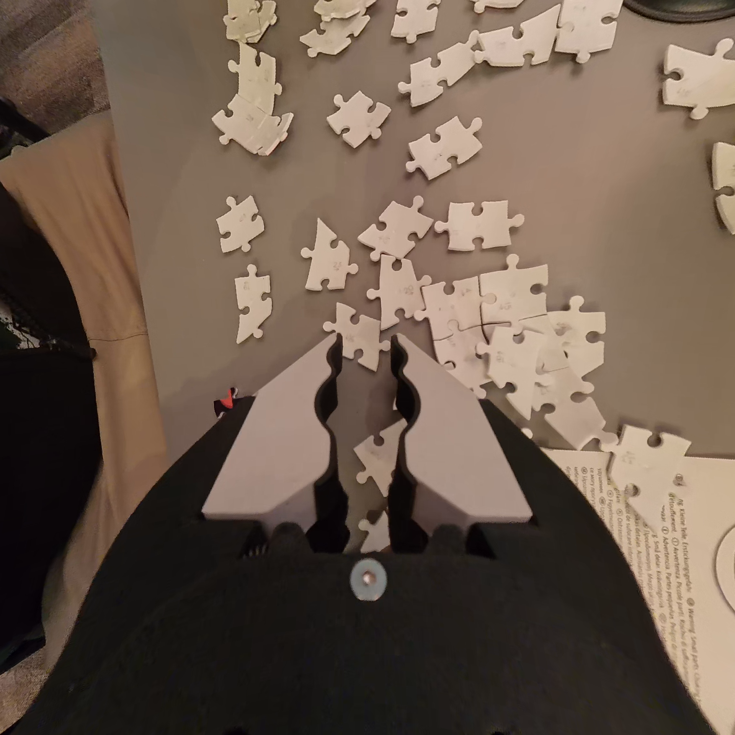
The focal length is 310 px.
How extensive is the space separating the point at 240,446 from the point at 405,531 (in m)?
0.110

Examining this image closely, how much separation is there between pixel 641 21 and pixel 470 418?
0.215 m

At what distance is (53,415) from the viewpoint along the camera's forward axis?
200 mm

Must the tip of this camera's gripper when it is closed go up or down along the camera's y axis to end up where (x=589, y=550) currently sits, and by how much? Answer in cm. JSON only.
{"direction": "down", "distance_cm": 4.9}

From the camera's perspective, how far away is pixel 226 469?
0.236 feet

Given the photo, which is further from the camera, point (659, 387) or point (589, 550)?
point (659, 387)

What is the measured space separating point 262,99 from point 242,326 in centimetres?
14.5

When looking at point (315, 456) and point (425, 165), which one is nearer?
point (315, 456)

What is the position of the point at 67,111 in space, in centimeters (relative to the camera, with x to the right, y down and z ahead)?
(-124.8, -106.3, 128.3)

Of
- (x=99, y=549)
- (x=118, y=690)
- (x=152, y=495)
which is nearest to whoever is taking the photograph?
(x=118, y=690)

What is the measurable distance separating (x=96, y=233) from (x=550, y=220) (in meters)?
0.321

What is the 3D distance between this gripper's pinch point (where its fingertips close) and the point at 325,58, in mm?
180

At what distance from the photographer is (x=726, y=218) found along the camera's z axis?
0.130 meters

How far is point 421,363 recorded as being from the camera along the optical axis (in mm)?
110

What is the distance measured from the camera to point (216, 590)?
1.89 inches

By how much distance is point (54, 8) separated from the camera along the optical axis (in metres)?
1.347

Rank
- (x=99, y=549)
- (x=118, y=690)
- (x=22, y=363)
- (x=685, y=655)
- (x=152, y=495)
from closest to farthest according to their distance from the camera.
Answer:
1. (x=118, y=690)
2. (x=152, y=495)
3. (x=685, y=655)
4. (x=22, y=363)
5. (x=99, y=549)

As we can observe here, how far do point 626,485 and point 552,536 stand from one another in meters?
0.107

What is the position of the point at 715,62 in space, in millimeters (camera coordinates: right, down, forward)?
(153, -134, 136)

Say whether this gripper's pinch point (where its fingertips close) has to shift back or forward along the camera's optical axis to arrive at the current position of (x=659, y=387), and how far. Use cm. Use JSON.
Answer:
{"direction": "back", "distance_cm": 1.8}

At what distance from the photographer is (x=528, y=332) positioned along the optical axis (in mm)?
146

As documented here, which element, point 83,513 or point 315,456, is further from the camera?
point 83,513

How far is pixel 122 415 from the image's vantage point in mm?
222

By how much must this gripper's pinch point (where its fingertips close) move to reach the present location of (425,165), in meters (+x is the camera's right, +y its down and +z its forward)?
(0.031, -0.094, 0.013)

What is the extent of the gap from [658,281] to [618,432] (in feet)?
0.229

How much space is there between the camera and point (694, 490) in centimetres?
12.7

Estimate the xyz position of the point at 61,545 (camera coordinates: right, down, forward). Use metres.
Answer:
(-0.213, 0.124, 0.214)
